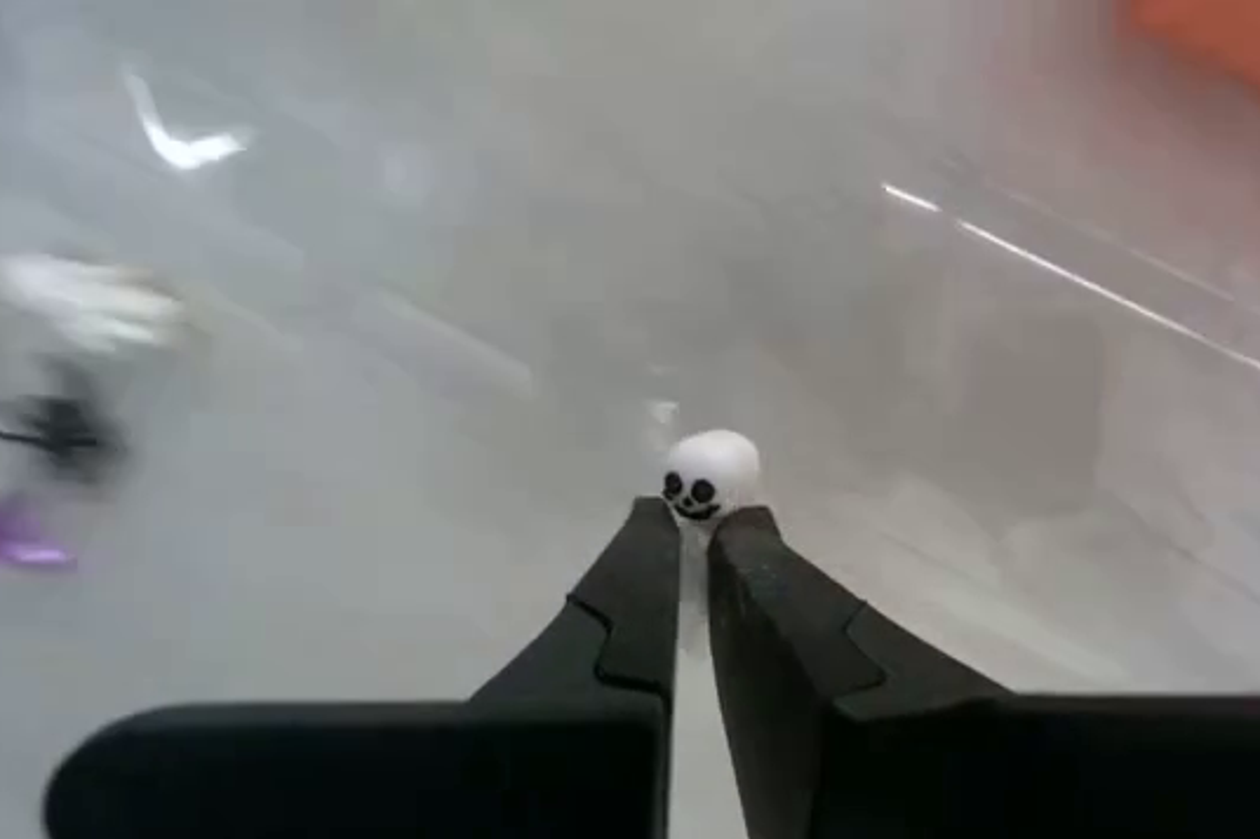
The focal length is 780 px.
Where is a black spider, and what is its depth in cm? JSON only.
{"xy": [69, 431], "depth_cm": 17.7}
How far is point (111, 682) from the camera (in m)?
0.191
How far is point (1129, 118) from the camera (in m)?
0.126
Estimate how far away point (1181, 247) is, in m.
0.129
